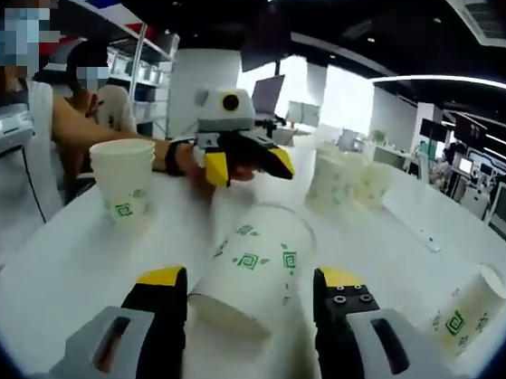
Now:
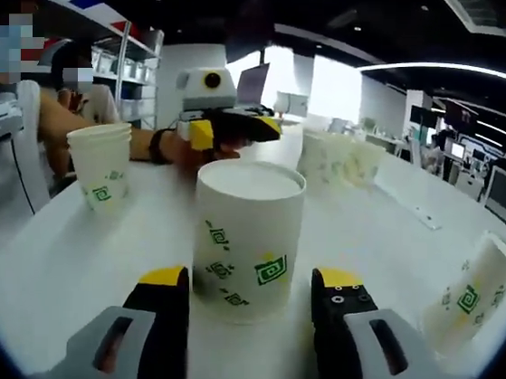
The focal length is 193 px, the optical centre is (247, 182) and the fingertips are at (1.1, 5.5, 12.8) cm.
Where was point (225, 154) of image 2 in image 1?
[240, 175]
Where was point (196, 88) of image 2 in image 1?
[214, 109]
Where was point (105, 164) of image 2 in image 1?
[128, 182]
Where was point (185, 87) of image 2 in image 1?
[202, 106]
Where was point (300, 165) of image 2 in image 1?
[313, 186]
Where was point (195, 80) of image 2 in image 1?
[213, 102]
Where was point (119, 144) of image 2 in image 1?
[143, 164]
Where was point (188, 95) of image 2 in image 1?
[206, 116]
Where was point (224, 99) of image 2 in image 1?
[241, 121]
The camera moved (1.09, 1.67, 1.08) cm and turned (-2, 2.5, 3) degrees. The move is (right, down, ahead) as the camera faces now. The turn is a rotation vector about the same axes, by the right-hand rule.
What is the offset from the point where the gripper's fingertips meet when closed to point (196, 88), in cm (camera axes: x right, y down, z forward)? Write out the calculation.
In image 1: (214, 109)
Lens distortion: too large to triangulate
Estimated depth: about 23.4 cm
Right of the camera: about -7.0 cm
Down from the camera: about -12.9 cm
From the fingertips = (right, down, depth) - fingertips = (-7.0, -12.9, 23.4) - (1.1, 5.5, 12.8) = (-8.1, -18.4, 10.6) cm
Would closing now pinch that exact spot? no
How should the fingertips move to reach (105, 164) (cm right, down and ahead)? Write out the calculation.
In image 1: (128, 182)
Lens distortion: too large to triangulate
Estimated depth: about 13.5 cm
Right of the camera: about -12.6 cm
Down from the camera: about -1.6 cm
From the fingertips = (right, down, depth) - fingertips = (-12.6, -1.6, 13.5) - (1.1, 5.5, 12.8) = (-13.7, -7.1, 0.7) cm
Would closing now pinch that exact spot? no
